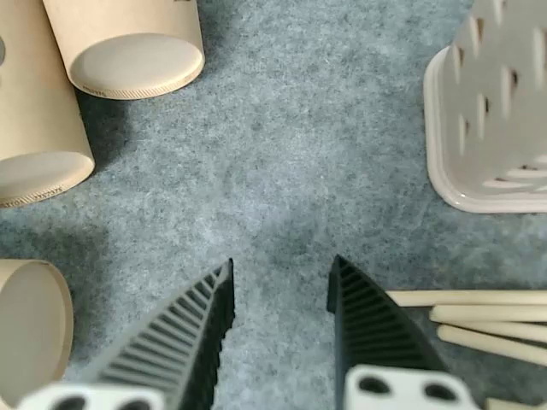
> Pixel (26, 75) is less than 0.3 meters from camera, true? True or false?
true
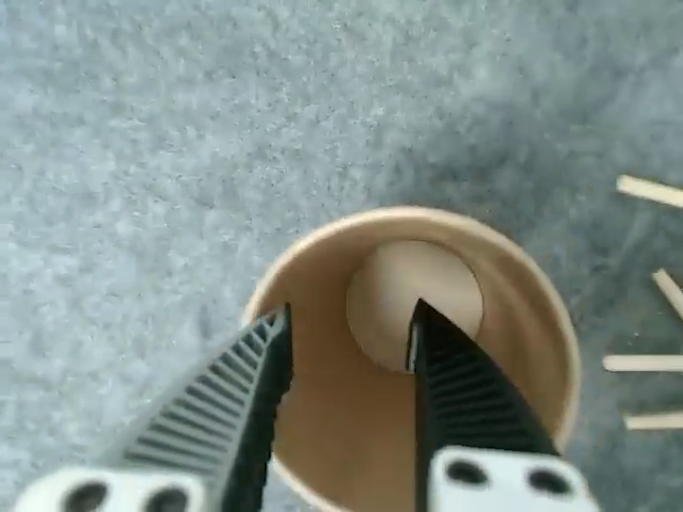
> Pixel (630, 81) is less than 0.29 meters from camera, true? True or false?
true
